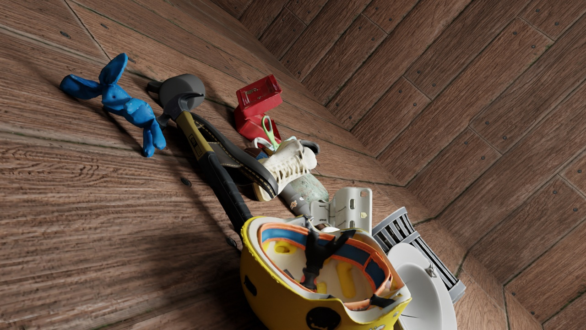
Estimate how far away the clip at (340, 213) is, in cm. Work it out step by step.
Opposite edges: (310, 210), (372, 210)
Real size across the view ≈ 14.3 cm
Apparent size = 372 - 310 = 62 px
Focal length ≈ 420 px
Distance from the camera = focal length · real size / apparent size = 420 · 14.3 / 62 = 96.9 cm
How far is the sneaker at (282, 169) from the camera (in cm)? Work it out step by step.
Opposite edges: (253, 189), (317, 144)
Real size across the view ≈ 17.0 cm
Apparent size = √((317 - 253)² + (189 - 144)²) = 78 px
Distance from the camera = focal length · real size / apparent size = 420 · 17.0 / 78 = 91.5 cm
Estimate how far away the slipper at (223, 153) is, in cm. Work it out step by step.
Opposite edges: (179, 115), (278, 193)
Real size across the view ≈ 23.7 cm
Apparent size = √((278 - 179)² + (193 - 115)²) = 126 px
Distance from the camera = focal length · real size / apparent size = 420 · 23.7 / 126 = 79.0 cm
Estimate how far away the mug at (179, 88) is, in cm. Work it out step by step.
Opposite edges: (149, 91), (200, 79)
Real size across the view ≈ 11.5 cm
Apparent size = √((200 - 149)² + (91 - 79)²) = 52 px
Distance from the camera = focal length · real size / apparent size = 420 · 11.5 / 52 = 92.9 cm
